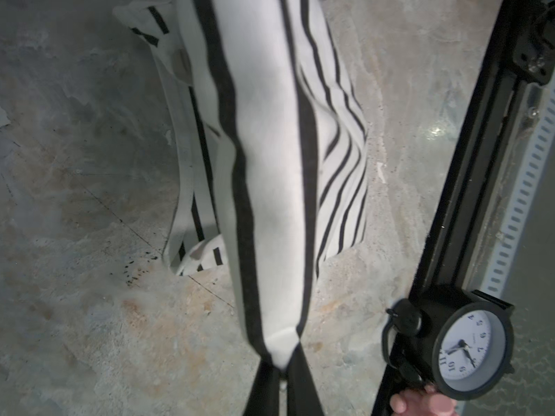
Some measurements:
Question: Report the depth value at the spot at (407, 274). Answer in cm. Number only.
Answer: 26.6

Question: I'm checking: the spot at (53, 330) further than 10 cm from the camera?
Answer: yep

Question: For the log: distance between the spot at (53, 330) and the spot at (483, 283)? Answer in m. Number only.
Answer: 0.450

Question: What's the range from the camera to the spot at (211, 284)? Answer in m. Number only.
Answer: 0.213

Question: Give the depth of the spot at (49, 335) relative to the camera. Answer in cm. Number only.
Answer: 18.5

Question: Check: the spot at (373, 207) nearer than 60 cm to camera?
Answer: yep

